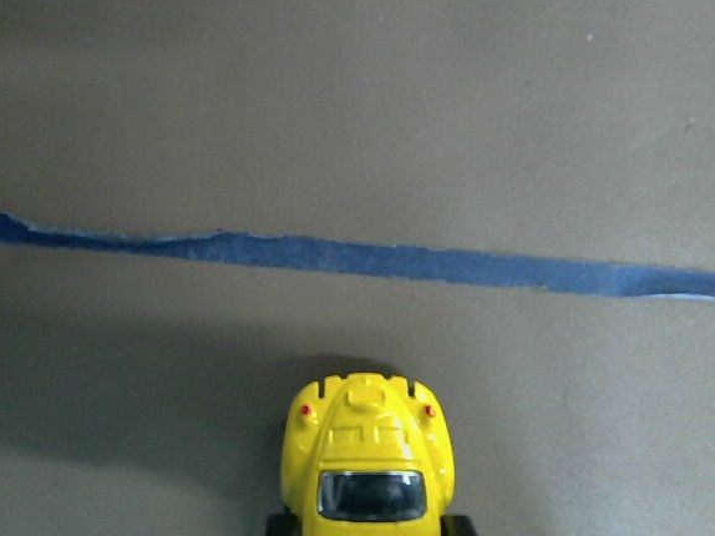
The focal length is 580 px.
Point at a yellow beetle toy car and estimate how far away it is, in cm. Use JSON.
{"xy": [368, 464], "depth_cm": 14.3}
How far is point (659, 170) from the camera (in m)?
0.16
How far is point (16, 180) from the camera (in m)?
0.17
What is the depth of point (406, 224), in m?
0.17
